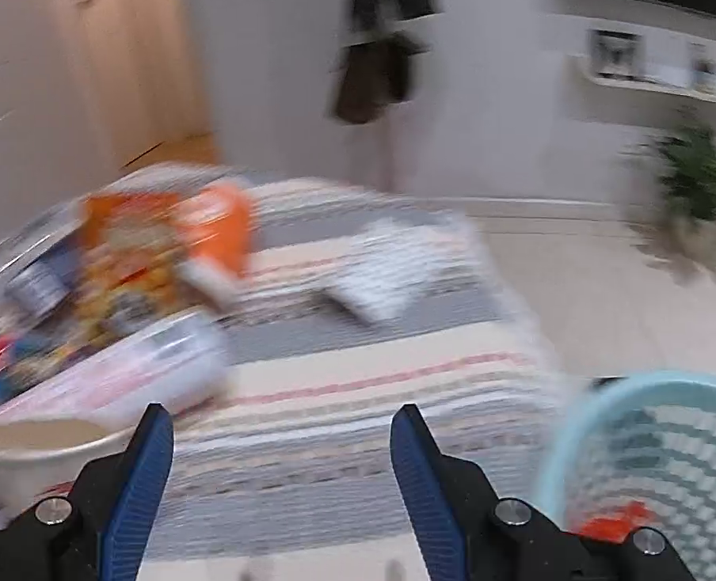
Prompt: Determine whether pixel (189, 133) or pixel (56, 134) is closer to the camera.
Options: pixel (189, 133) | pixel (56, 134)
Response: pixel (56, 134)

Prompt: How far from pixel (3, 343) is pixel (189, 133)?
Options: 6.83 m | 0.86 m | 1.72 m | 3.43 m
Response: 3.43 m

Prompt: Pixel (686, 323) — depth?
Options: 0.70 m | 2.50 m | 4.72 m | 1.32 m
Response: 1.32 m

Prompt: How far back is pixel (104, 58) relative to pixel (3, 343), as seen by the camera?
Options: 2.24 m | 1.04 m
Response: 2.24 m

Prompt: As seen in the photo, which lies farther from the camera: pixel (447, 357) or pixel (477, 450)?
Options: pixel (447, 357) | pixel (477, 450)
Response: pixel (447, 357)

Prompt: Distance between pixel (477, 450) and pixel (56, 134) please
Options: 2.33 m | 1.13 m
Response: 2.33 m

